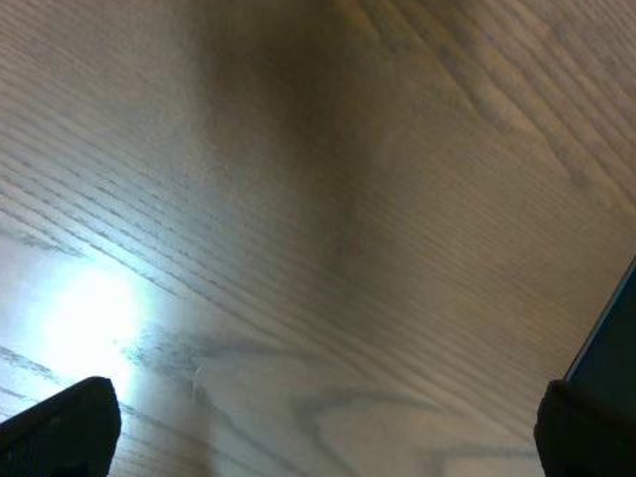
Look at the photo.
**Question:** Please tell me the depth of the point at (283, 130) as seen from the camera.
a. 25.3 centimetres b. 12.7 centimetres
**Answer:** a

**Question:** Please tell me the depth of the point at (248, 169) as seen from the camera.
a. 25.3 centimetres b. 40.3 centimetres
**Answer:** a

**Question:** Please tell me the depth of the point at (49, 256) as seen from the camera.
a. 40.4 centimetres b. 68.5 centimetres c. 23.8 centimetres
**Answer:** c

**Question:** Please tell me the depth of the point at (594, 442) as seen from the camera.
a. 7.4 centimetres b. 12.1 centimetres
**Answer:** a

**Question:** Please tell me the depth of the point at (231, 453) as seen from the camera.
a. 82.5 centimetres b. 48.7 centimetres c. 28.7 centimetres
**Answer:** c

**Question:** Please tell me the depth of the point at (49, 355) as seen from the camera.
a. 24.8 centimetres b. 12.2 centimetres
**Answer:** a

